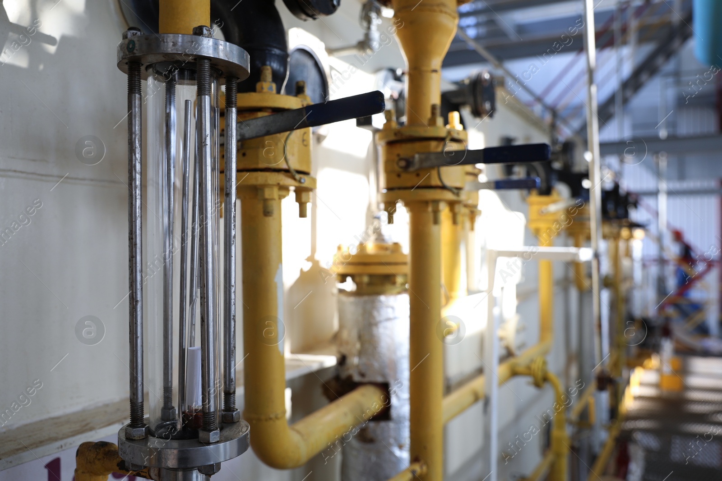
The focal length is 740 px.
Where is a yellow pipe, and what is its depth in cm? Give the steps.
Pixel: (271, 348)
Edges: (245, 188), (306, 461)
Span in pixels = sqrt((306 - 245)^2 + (461 - 188)^2) = 280 px
Physical span ≈ 40.9 cm
Depth = focal length * physical span / span in pixels = 740 * 40.9 / 280 = 108.1 cm
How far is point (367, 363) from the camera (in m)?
1.407
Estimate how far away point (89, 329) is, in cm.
103.2
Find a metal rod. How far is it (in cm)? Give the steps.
Pixel: (208, 246)
Edges: (202, 59), (211, 428)
Span in pixels = sqrt((211 - 202)^2 + (428 - 59)^2) = 369 px
Physical span ≈ 39.1 cm
Depth = focal length * physical span / span in pixels = 740 * 39.1 / 369 = 78.4 cm
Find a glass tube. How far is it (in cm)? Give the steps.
Pixel: (169, 254)
Edges: (173, 436), (175, 70)
Span in pixels = sqrt((175 - 173)^2 + (436 - 70)^2) = 366 px
Physical span ≈ 40.9 cm
Depth = focal length * physical span / span in pixels = 740 * 40.9 / 366 = 82.7 cm
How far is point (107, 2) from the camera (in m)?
1.055
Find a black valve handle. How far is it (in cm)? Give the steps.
Pixel: (312, 116)
Edges: (238, 132), (383, 100)
Span in pixels = sqrt((383 - 238)^2 + (132 - 100)^2) = 148 px
Physical span ≈ 18.0 cm
Depth = focal length * physical span / span in pixels = 740 * 18.0 / 148 = 90.0 cm
